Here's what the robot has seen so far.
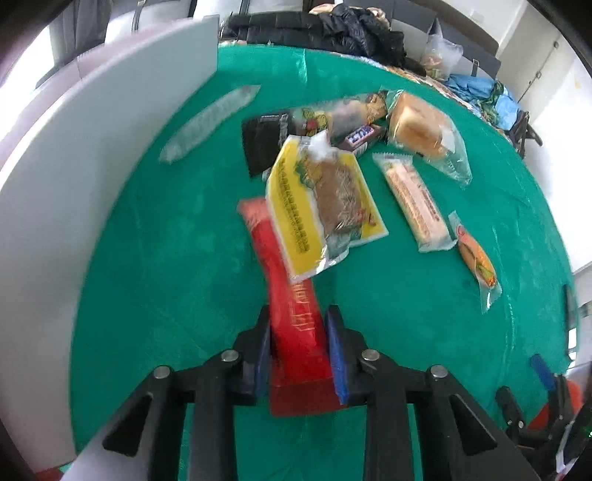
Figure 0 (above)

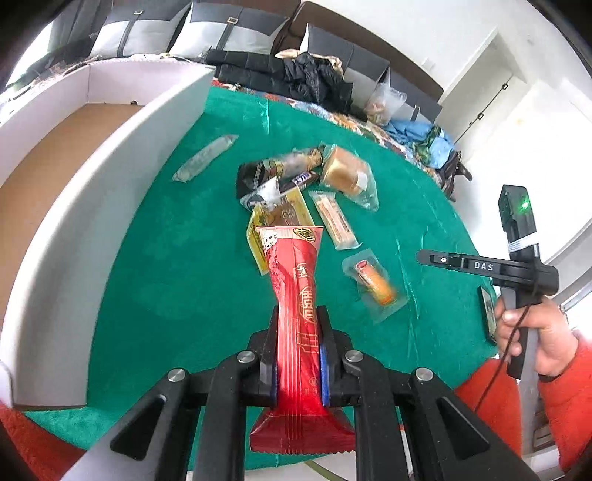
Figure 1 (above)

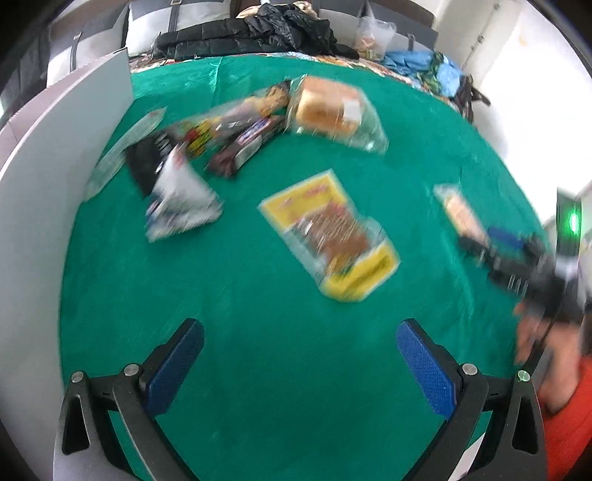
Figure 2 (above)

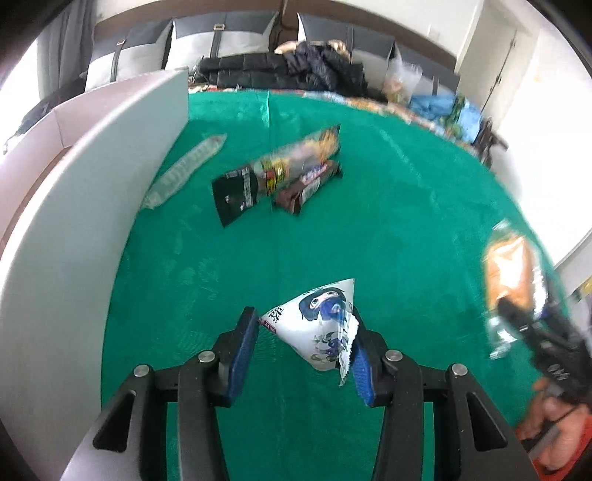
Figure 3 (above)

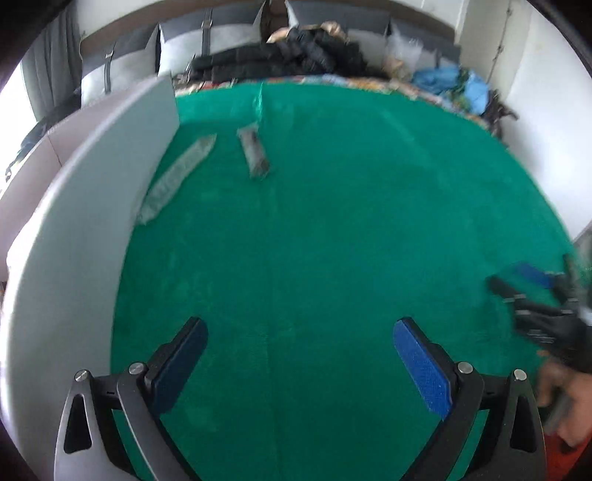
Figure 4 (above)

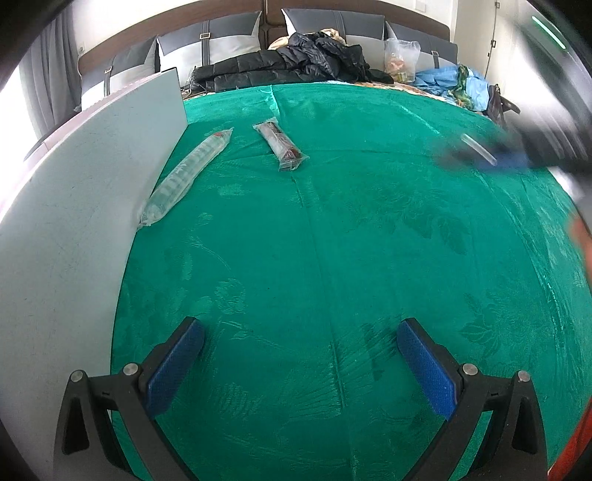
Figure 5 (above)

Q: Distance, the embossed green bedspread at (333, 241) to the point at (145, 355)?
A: 13.5 centimetres
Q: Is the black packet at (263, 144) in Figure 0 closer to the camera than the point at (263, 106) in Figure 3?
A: yes
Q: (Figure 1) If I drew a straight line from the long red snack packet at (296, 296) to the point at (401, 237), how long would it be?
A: 35.0 centimetres
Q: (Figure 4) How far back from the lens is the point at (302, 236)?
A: 19.1 centimetres
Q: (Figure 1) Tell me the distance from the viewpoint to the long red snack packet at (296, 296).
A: 10.5 centimetres
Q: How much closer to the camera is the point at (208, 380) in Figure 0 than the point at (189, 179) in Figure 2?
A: 6.8 centimetres
